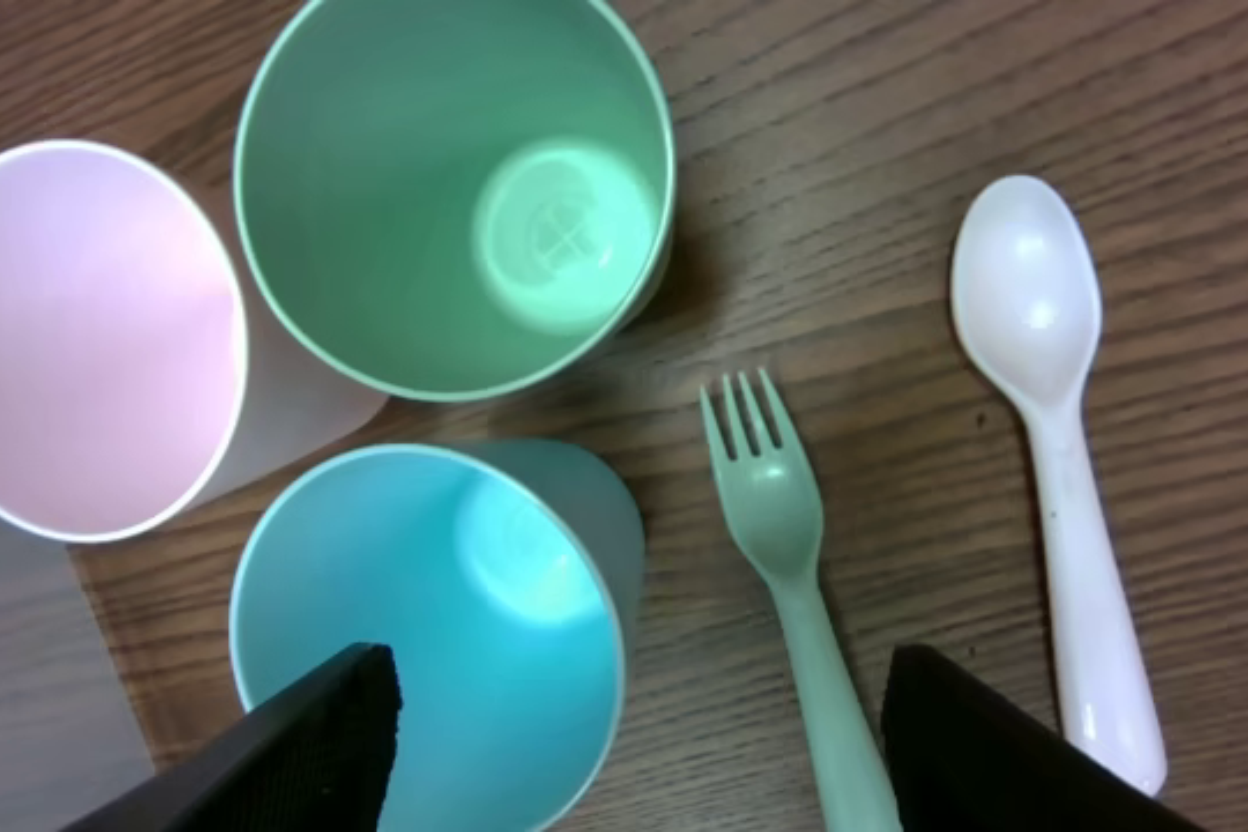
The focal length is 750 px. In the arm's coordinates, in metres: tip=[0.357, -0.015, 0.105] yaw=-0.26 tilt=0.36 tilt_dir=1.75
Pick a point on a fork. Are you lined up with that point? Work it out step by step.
Fork: pixel (766, 481)
Where the gripper would land: (695, 495)
Offset right in the image ≈ 0.019 m
Offset up in the image ≈ 0.005 m
Image right, in the arm's axes = (cos(yaw), sin(yaw)) = (cos(-0.26), sin(-0.26)) = (0.966, -0.257)
Image up, in the arm's axes = (-sin(yaw), cos(yaw)) = (0.257, 0.966)
Move = offset right · image right + offset up · image up = 0.019 · (0.966, -0.257) + 0.005 · (0.257, 0.966) = (0.020, 0.000) m
New position = tip + move = (0.357, -0.015) + (0.020, 0.000) = (0.377, -0.015) m
Length of the move = √(0.020² + 0.000²) = 0.02000 m
Lined up (within 0.02 m)? 0.02000 ≥ 0.02, so no
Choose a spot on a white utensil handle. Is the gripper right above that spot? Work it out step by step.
White utensil handle: pixel (1110, 724)
Where the gripper would land: (695, 495)
Offset right in the image ≈ 0.107 m
Offset up in the image ≈ -0.053 m
Image right, in the arm's axes = (cos(yaw), sin(yaw)) = (cos(-0.26), sin(-0.26)) = (0.966, -0.257)
Image up, in the arm's axes = (-sin(yaw), cos(yaw)) = (0.257, 0.966)
Move = offset right · image right + offset up · image up = 0.107 · (0.966, -0.257) + (-0.053) · (0.257, 0.966) = (0.090, -0.079) m
New position = tip + move = (0.357, -0.015) + (0.090, -0.079) = (0.447, -0.094) m
Length of the move = √(0.090² + (-0.079)²) = 0.120 m
Lined up (within 0.02 m)? 0.120 ≥ 0.02, so no
